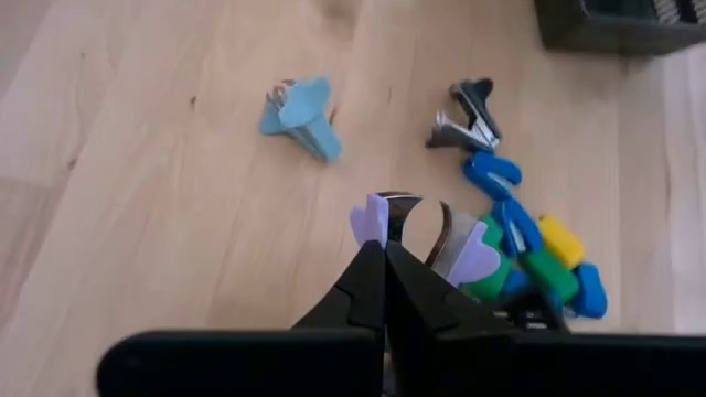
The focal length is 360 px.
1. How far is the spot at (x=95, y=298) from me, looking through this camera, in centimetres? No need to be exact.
19
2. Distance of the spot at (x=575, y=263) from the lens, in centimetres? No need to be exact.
24
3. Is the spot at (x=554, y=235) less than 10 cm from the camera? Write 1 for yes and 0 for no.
0
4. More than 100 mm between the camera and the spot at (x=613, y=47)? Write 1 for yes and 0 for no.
1
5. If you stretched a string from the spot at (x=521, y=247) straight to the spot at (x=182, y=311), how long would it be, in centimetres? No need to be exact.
21
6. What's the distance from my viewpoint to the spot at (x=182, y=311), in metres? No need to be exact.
0.20
